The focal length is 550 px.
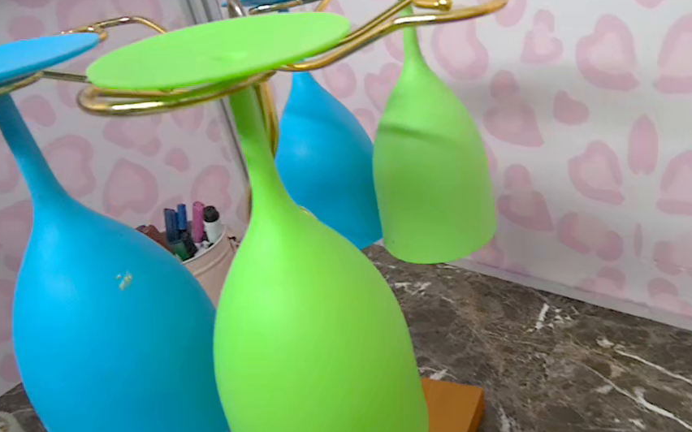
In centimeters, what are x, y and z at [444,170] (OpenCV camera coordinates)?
(6.3, -2.6, 33.2)

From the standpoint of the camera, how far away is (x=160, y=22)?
0.797 metres

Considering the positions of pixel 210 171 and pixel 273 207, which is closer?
pixel 273 207

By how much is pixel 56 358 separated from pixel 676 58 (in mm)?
465

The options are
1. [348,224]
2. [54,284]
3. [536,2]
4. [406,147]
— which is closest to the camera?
[54,284]

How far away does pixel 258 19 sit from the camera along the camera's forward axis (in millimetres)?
200

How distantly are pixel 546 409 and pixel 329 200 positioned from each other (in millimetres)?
252

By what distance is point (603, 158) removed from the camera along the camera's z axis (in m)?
0.501

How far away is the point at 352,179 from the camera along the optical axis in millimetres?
388

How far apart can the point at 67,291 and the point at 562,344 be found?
1.384 feet

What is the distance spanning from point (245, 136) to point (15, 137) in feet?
0.321

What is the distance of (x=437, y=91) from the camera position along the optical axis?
0.337 m

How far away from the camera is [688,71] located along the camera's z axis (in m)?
0.417

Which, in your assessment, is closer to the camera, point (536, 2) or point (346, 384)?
point (346, 384)

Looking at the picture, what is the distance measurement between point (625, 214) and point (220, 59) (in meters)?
0.471

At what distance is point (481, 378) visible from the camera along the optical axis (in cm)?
49.3

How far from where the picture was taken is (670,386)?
424 millimetres

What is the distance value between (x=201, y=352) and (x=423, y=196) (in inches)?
6.07

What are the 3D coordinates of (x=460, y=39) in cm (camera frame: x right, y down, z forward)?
(12.4, -17.2, 56.3)

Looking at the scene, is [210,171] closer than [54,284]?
No

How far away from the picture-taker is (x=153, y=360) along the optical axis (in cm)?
24.2

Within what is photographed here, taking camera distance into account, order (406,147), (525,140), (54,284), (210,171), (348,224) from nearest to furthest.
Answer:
(54,284) < (406,147) < (348,224) < (525,140) < (210,171)

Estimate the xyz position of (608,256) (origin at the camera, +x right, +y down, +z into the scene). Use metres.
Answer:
(0.282, 0.040, 0.541)
